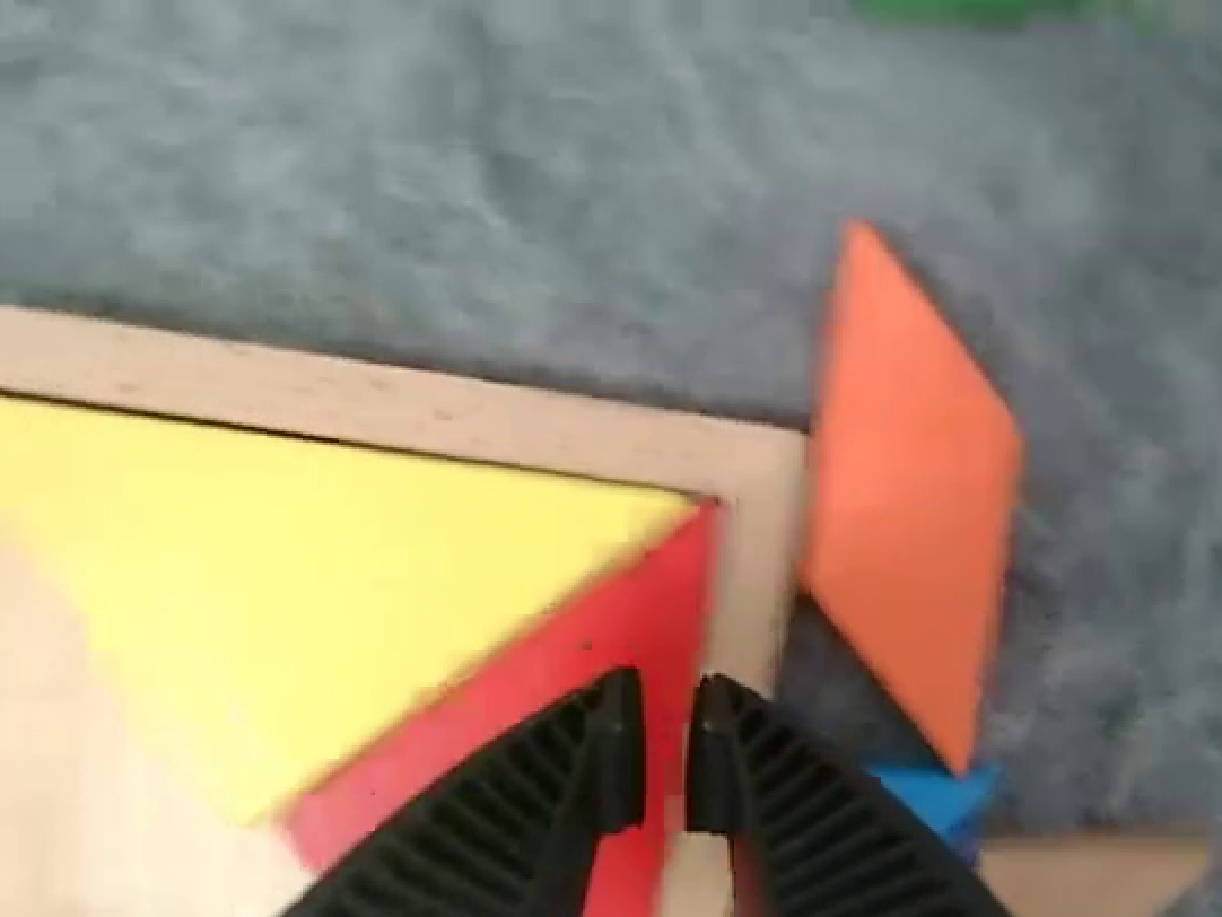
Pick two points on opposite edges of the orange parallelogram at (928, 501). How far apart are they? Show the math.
Physical span ≈ 2.7 cm
Edge pixels: (809, 485), (1010, 512)
Span in pixels = √((1010 − 809)² + (512 − 485)²) = 203 px
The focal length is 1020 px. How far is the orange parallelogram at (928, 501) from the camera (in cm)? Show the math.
Distance from the camera = focal length × physical span ÷ span in pixels = 1020 × 2.7 ÷ 203 = 13.6 cm
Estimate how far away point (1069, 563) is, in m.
0.145
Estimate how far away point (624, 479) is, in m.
0.133
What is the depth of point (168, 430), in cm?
12.8
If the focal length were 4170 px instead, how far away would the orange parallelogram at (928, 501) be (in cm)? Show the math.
Distance from the camera = focal length × physical span ÷ span in pixels = 4170 × 2.7 ÷ 203 = 55.5 cm
